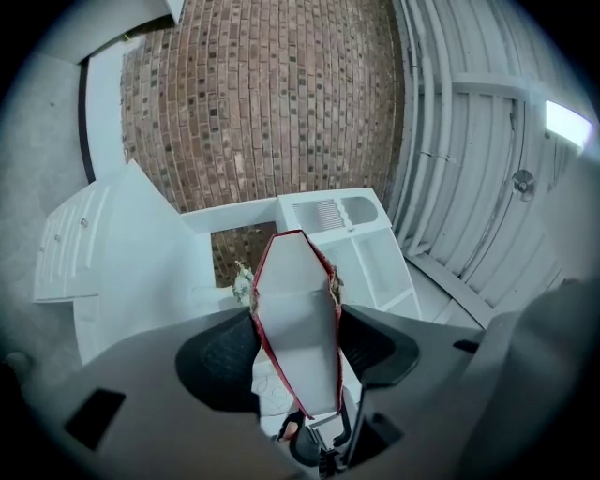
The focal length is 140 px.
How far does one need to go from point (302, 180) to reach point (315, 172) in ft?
0.40

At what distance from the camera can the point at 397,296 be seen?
693mm

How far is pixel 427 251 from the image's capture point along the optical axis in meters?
1.53

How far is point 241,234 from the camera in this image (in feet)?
3.47

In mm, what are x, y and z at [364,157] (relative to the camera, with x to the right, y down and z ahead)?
(589, -721, 1118)

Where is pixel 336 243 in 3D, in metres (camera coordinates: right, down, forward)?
(0.211, 0.033, 0.793)

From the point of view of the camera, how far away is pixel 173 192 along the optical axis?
2.514 feet

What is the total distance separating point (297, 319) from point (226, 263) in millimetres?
1255

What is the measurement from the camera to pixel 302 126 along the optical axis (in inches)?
33.02

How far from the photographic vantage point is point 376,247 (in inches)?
38.77

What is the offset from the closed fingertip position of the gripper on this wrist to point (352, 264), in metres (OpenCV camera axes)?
(0.306, 0.106, 0.678)

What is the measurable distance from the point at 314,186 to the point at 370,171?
0.62 m

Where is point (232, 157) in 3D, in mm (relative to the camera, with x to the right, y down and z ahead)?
(-441, -526, 813)

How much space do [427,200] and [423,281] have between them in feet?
3.23

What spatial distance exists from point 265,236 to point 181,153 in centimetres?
85.7

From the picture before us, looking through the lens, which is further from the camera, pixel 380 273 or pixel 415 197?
pixel 415 197

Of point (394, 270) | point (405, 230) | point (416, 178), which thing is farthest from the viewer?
point (405, 230)

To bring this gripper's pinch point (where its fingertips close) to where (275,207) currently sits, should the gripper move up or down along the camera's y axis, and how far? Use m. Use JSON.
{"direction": "up", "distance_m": 0.234}

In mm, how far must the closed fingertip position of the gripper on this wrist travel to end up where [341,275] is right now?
883

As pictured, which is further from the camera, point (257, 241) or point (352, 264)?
point (257, 241)

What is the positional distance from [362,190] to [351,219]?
25.8 cm

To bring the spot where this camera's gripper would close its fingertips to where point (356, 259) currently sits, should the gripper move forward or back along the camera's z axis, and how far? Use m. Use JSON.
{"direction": "forward", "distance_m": 0.637}

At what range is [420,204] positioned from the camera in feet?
3.94

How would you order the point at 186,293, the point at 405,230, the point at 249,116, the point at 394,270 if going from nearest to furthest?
1. the point at 186,293
2. the point at 249,116
3. the point at 394,270
4. the point at 405,230

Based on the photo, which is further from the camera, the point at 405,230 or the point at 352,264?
the point at 405,230

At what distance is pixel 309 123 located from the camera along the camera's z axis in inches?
33.17

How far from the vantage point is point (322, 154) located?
3.244 ft
